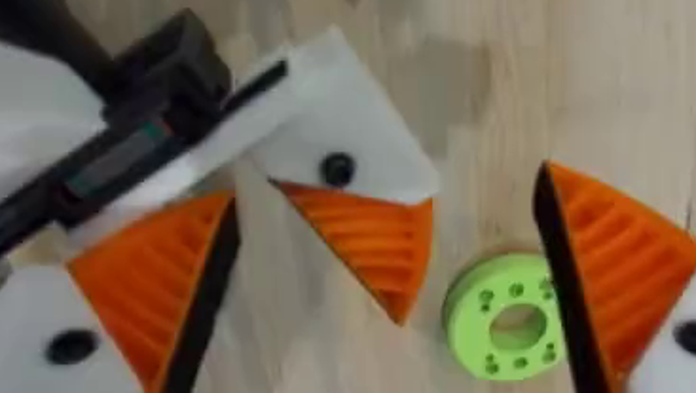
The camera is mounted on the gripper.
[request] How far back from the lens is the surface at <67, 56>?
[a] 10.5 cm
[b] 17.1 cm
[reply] [b] 17.1 cm
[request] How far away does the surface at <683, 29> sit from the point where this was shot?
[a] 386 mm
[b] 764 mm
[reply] [a] 386 mm
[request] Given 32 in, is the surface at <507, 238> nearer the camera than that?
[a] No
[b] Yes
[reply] [b] Yes
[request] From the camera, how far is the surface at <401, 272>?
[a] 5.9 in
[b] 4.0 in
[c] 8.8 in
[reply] [c] 8.8 in
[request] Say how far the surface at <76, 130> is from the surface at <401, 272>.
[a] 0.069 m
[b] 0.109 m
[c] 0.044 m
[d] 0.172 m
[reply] [b] 0.109 m
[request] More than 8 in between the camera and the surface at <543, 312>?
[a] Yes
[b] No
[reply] [a] Yes
